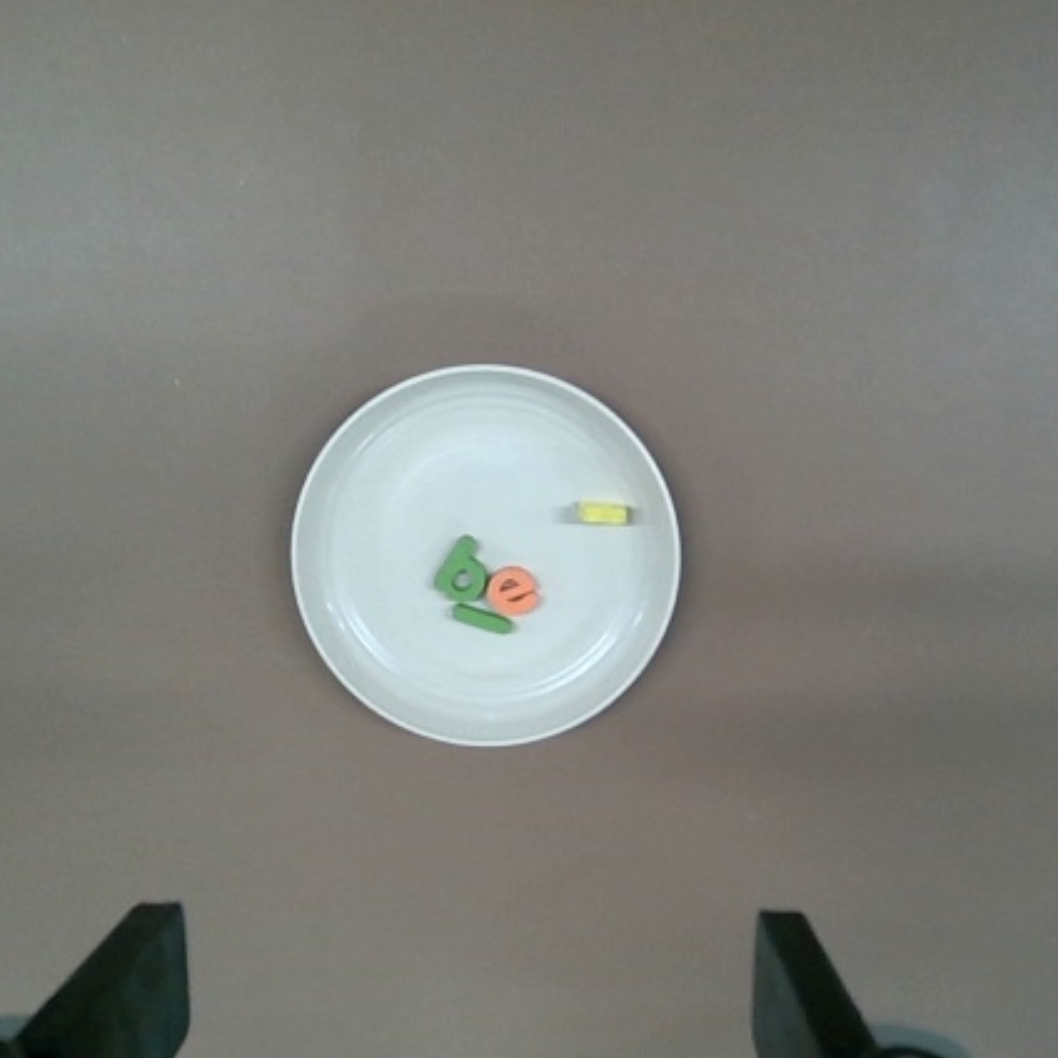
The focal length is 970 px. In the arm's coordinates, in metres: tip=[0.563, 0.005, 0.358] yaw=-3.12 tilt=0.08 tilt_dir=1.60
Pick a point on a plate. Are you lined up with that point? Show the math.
Plate: pixel (490, 452)
Going straight down, the gripper lands at: (514, 566)
Error right in the picture ≈ -0.011 m
Error up in the picture ≈ 0.059 m
Picture right, in the arm's axes = (cos(yaw), sin(yaw)) = (cos(-3.12), sin(-3.12)) = (-1.000, -0.022)
Picture up, in the arm's axes = (-sin(yaw), cos(yaw)) = (0.022, -1.000)
Move = error right * picture right + error up * picture up = -0.011 * (-1.000, -0.022) + 0.059 * (0.022, -1.000) = (0.012, -0.059) m
Target = tip + move = (0.563, 0.005) + (0.012, -0.059) = (0.575, -0.054) m
Length of the move = sqrt(0.012^2 + (-0.059)^2) = 0.060 m
Lined up (within 0.02 m)? 0.060 >= 0.02, so no
